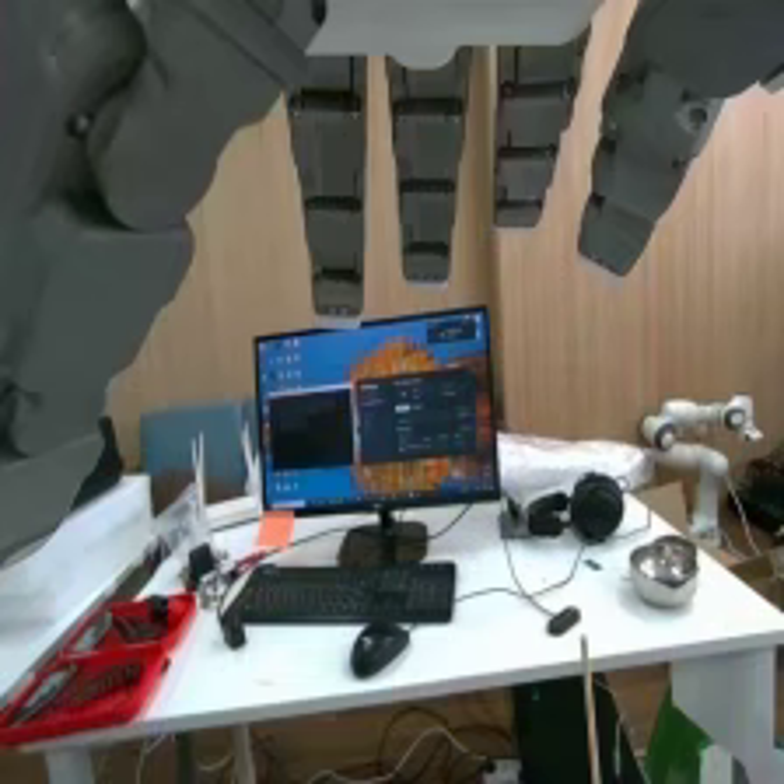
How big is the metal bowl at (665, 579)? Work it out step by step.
True span ≈ 11.4 cm
Edge pixels: (665, 537), (665, 607)
Apparent span = 607 − 537 = 70 px
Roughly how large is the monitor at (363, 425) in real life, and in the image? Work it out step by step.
True span ≈ 53.4 cm
Edge pixels: (259, 433), (490, 417)
Apparent span = √((490 − 259)² + (433 − 417)²) = 232 px
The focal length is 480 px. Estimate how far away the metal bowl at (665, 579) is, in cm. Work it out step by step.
Depth = focal length × true span / apparent span = 480 × 11.4 / 70 = 78.2 cm
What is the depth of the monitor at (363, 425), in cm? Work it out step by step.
Depth = focal length × true span / apparent span = 480 × 53.4 / 232 = 110.5 cm
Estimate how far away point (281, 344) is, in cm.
112.7
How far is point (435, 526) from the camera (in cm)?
119.2
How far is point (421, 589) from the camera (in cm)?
91.8
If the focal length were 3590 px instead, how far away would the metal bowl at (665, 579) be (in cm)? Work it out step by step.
Depth = focal length × true span / apparent span = 3590 × 11.4 / 70 = 584.7 cm
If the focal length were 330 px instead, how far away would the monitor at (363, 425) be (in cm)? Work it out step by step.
Depth = focal length × true span / apparent span = 330 × 53.4 / 232 = 76.0 cm
